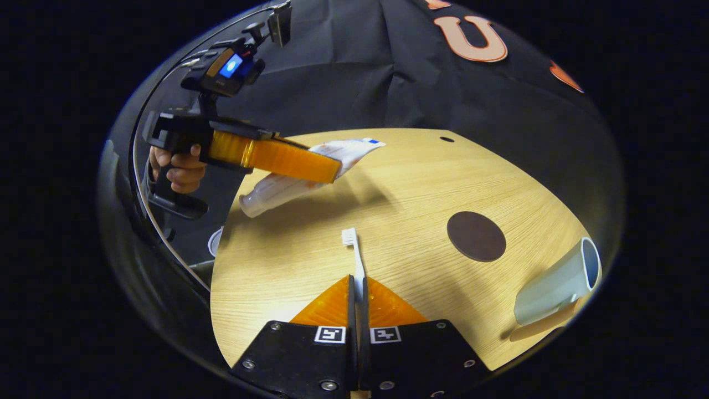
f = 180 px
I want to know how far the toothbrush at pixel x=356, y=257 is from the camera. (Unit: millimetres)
It's about 158 millimetres away.
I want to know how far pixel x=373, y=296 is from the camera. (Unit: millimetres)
It's about 107 millimetres away.
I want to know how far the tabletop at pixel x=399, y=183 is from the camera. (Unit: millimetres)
It's about 277 millimetres away.
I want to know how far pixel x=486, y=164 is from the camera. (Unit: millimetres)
It's about 345 millimetres away.
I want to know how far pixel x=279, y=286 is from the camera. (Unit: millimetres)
It's about 135 millimetres away.
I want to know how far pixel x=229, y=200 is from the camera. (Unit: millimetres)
It's about 715 millimetres away.
